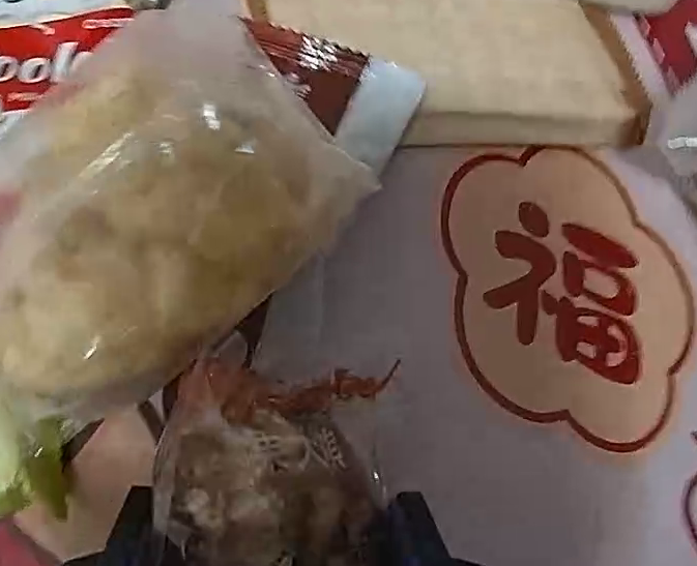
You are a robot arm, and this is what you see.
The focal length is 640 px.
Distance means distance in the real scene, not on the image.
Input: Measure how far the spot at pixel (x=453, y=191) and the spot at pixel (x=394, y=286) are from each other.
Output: 1.3 inches
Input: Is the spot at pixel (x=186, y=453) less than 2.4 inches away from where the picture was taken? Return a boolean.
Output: false
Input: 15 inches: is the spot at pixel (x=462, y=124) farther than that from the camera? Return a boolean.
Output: false
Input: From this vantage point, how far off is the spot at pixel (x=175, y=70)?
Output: 4.8 inches
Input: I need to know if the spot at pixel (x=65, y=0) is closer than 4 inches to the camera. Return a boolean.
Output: false
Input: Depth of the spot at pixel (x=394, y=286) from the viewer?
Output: 6.2 inches
